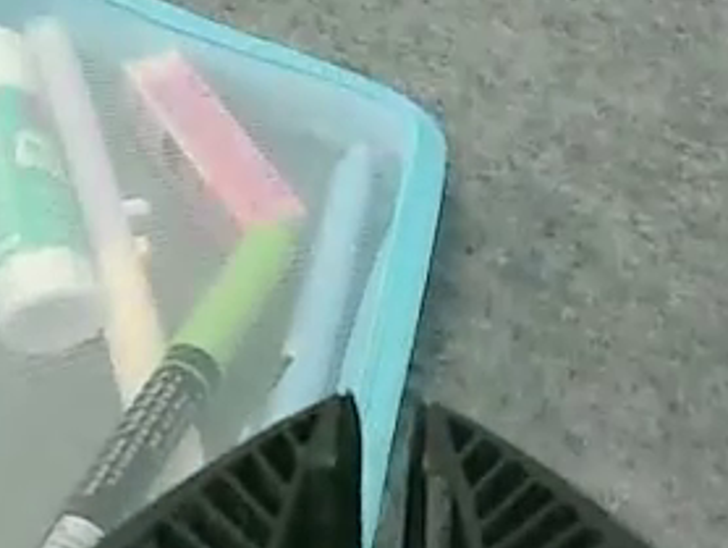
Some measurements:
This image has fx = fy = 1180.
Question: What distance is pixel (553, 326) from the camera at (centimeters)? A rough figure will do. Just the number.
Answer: 32

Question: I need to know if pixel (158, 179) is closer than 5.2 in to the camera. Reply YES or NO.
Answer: NO

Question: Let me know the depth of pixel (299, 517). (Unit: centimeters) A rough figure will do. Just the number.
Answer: 11

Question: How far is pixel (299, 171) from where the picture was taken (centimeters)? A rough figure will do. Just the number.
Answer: 33

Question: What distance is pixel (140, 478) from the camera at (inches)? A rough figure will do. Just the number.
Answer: 10

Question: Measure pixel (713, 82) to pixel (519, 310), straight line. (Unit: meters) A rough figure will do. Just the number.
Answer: 0.14

